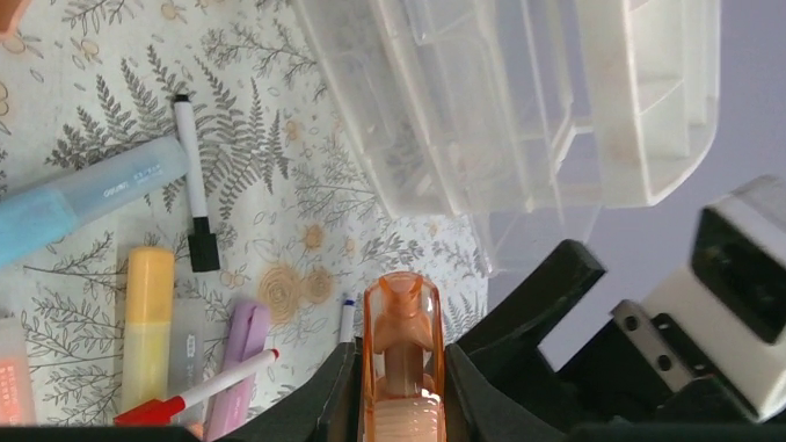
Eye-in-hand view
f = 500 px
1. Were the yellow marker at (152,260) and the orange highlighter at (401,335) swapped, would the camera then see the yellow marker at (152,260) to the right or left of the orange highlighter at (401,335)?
Right.
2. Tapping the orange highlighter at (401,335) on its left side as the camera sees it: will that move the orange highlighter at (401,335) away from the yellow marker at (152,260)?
Yes.
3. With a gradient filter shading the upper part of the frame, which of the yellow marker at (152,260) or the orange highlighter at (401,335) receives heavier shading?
The yellow marker.
